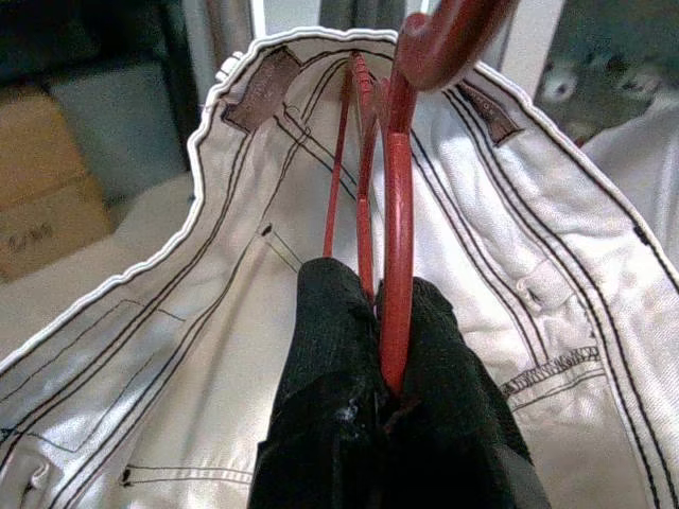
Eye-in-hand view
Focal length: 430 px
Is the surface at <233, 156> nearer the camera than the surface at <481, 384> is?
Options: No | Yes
No
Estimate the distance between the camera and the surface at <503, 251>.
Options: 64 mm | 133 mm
133 mm
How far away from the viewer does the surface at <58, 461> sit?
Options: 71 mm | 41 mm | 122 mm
122 mm
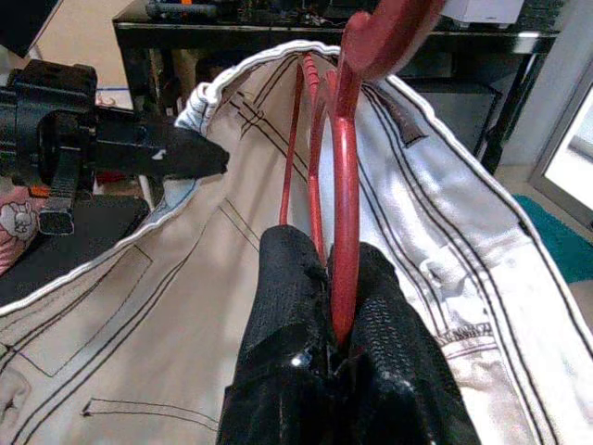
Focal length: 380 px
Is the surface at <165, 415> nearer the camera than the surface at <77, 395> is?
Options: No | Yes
No
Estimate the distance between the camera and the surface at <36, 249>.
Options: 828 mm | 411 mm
828 mm
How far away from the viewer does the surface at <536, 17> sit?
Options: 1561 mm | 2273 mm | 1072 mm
1072 mm
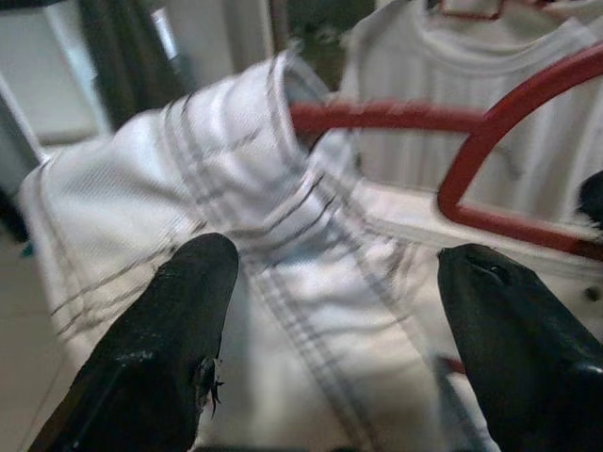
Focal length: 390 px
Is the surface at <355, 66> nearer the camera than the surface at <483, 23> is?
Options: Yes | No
No
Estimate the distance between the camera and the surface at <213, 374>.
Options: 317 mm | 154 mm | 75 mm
75 mm
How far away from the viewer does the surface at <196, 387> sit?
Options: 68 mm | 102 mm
68 mm
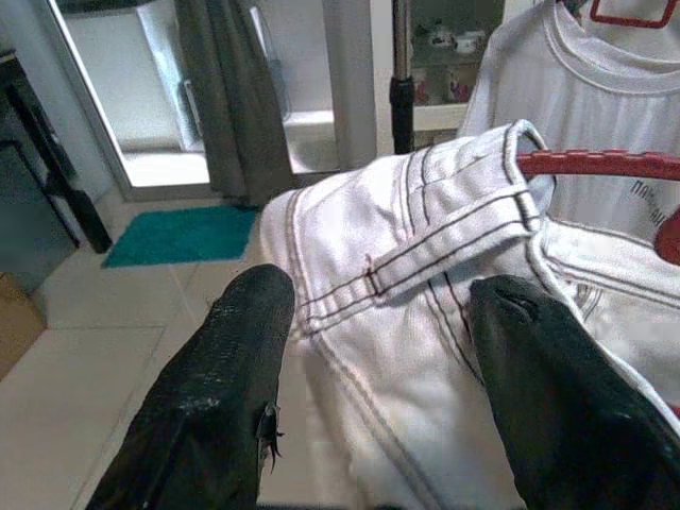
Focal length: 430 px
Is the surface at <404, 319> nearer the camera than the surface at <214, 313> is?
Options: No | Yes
No
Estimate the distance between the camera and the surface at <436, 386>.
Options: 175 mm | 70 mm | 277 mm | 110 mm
110 mm
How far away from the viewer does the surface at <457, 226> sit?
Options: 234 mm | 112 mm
112 mm
